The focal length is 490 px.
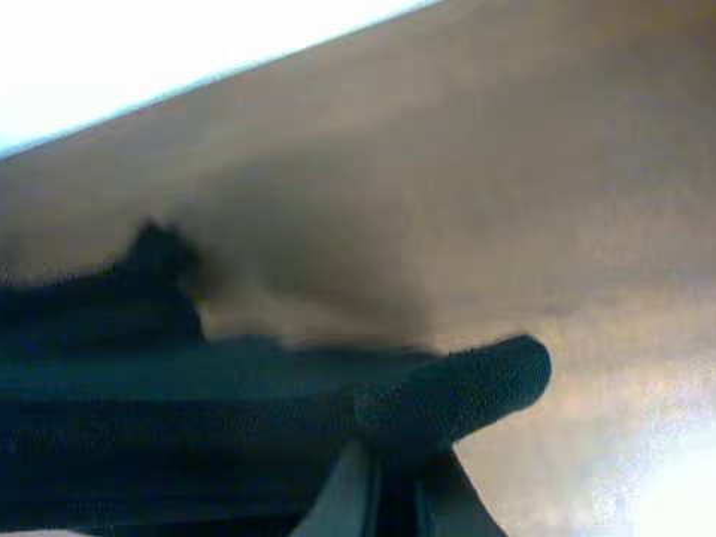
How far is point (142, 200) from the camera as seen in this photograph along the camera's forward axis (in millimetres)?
659

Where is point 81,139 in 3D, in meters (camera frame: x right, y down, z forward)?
(-0.393, -0.185, 0.720)

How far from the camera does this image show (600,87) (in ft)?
1.603

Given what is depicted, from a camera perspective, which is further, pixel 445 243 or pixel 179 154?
pixel 179 154

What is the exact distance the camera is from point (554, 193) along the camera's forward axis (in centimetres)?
48.2

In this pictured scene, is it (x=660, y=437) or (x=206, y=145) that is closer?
(x=660, y=437)

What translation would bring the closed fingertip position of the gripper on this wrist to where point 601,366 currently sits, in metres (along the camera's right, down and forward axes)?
(0.220, 0.057, 0.339)

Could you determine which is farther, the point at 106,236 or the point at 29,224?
the point at 29,224

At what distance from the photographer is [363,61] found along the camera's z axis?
23.28 inches

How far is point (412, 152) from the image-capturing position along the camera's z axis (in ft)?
1.786

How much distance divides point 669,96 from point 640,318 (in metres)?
0.231

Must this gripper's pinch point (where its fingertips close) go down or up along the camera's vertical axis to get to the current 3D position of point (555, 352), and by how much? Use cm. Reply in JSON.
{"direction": "down", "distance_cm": 4.6}

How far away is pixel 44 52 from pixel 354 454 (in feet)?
2.424

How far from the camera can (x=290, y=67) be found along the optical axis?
2.052 feet

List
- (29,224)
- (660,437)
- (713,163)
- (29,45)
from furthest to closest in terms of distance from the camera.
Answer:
(29,224), (29,45), (713,163), (660,437)

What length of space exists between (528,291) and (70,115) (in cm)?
69.1

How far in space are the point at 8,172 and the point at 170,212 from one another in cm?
31.0

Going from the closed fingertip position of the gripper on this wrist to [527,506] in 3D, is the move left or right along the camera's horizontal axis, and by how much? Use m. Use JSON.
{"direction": "right", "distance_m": 0.148}

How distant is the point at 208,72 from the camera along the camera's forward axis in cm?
67.0

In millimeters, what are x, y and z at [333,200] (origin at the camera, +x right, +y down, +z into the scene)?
(-27, -79, 565)

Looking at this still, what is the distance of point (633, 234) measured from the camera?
44.8cm

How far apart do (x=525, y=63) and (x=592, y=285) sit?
0.258m

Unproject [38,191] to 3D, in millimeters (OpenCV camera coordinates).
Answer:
(-455, -110, 726)

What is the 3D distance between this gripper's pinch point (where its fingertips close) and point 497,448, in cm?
40.0

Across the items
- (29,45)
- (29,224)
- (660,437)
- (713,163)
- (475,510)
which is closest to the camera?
(475,510)

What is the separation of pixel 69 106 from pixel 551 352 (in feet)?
2.407

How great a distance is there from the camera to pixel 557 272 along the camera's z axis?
46.5 cm
